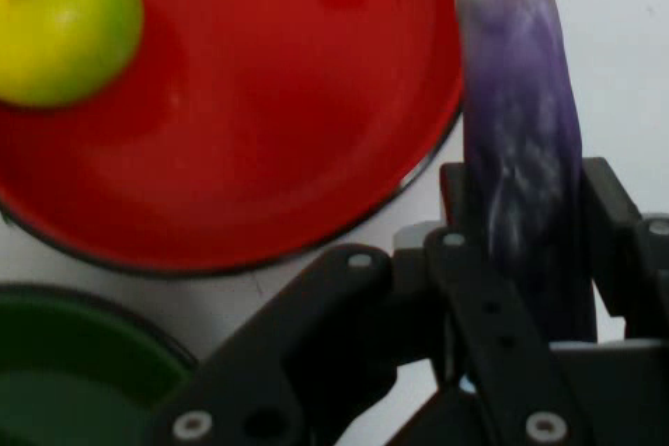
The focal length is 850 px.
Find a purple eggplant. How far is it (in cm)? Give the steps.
Pixel: (521, 118)
Opposite edges: (464, 114), (575, 106)
Size in the image = sqrt((575 - 464)^2 + (114 - 106)^2) = 111 px
Physical size: about 2.5 cm
Depth = focal length * physical size / size in the image = 850 * 2.5 / 111 = 19.1 cm
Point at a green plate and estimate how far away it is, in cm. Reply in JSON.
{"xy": [49, 368], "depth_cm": 35.5}
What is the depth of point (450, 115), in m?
0.360
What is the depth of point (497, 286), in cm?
12.9
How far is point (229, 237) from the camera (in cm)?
36.3
